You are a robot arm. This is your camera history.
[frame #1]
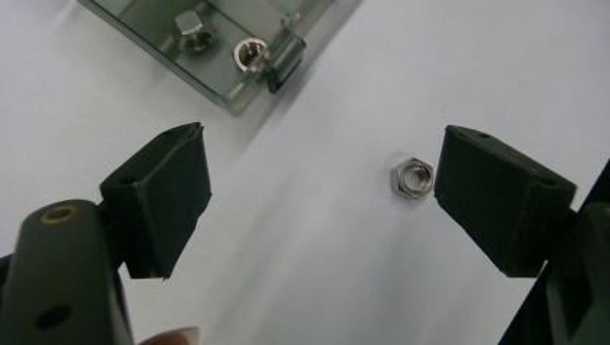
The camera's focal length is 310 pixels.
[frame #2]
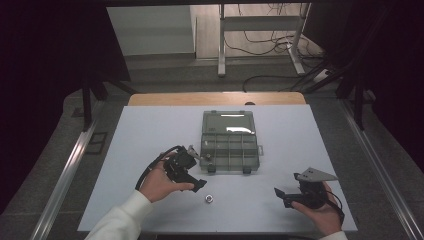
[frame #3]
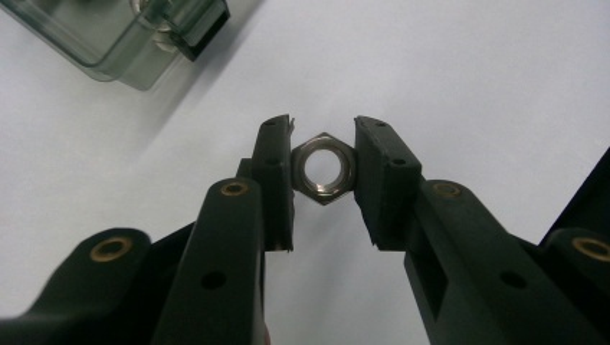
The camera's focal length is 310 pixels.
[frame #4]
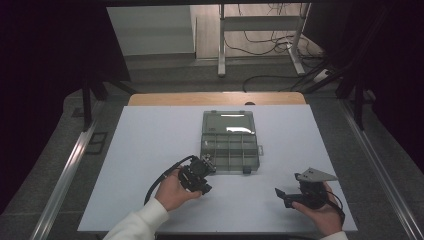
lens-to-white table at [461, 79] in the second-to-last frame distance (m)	0.15
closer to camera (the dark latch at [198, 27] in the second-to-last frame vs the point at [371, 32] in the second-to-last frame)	dark latch at [198, 27] in the second-to-last frame
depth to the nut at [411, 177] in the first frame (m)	0.18
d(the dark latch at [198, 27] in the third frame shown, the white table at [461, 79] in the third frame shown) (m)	0.12
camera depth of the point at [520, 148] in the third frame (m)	0.15
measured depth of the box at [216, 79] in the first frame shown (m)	0.18
